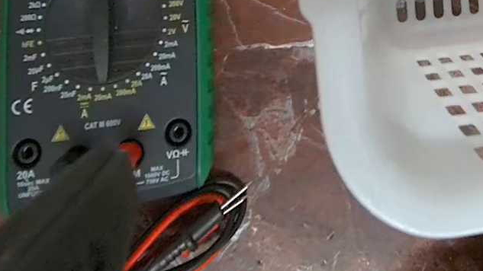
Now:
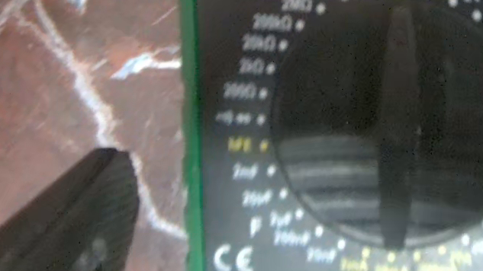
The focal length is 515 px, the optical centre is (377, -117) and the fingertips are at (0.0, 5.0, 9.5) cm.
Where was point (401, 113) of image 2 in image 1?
[106, 17]
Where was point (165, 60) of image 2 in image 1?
out of view
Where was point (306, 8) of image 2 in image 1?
out of view
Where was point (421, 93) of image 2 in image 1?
[116, 8]
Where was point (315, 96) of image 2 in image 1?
[65, 16]
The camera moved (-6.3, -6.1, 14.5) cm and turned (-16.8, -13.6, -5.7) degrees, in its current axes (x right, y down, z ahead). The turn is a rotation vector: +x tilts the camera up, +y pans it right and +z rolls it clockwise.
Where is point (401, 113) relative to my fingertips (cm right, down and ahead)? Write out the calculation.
Match in image 1: (106, 17)
Lens distortion: small
Without the rotation = (106, 17) rotated by (16.8, 13.6, 5.7) degrees = (249, -161)
Shift in y = -161 - 113 = -274 px
Pixels from centre = -161 - (-117) = -44 px
Depth = (focal length * move down - pixels from centre * move ahead) / shift = (515 * (-6.1) - (-44) * 14.5) / (-274) = (-3141.5 - (-638)) / (-274) = -2503.5 / (-274) = 9.1 cm
Right of the camera: about 0.4 cm
Down from the camera: about 3.8 cm
Offset = (right, down, depth) - fingertips = (0.4, 3.8, 9.1) - (0.0, 5.0, 9.5) = (0.4, -1.2, -0.4) cm
Would closing now pinch that exact spot? maybe
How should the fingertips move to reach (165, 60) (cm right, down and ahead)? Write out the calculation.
Match in image 1: out of view, so can't triangulate
Depth: about 11.9 cm
Right of the camera: about -4.9 cm
Down from the camera: about 3.8 cm
Offset = (right, down, depth) - fingertips = (-4.9, 3.8, 11.9) - (0.0, 5.0, 9.5) = (-4.9, -1.2, 2.4) cm
Would closing now pinch that exact spot? no
